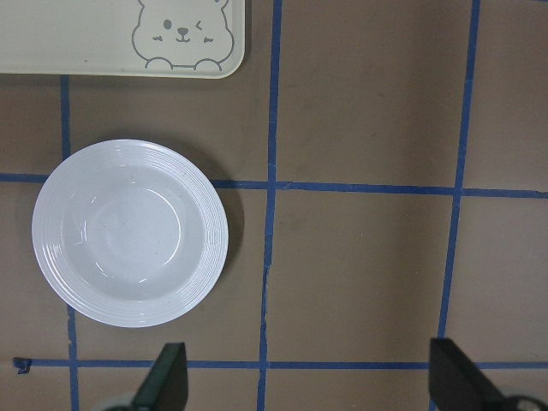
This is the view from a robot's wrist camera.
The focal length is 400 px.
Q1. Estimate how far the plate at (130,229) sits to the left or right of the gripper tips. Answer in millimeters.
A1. Estimate: 190 millimeters to the left.

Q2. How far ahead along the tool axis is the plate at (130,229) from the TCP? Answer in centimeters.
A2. 32.6 centimeters more.

